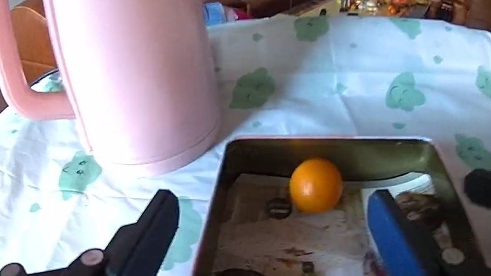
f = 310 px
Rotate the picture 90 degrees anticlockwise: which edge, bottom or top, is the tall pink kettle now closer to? bottom
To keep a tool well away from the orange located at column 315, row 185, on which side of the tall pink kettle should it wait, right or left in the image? left
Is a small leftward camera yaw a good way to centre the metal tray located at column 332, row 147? no
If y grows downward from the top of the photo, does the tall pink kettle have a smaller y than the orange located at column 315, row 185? yes
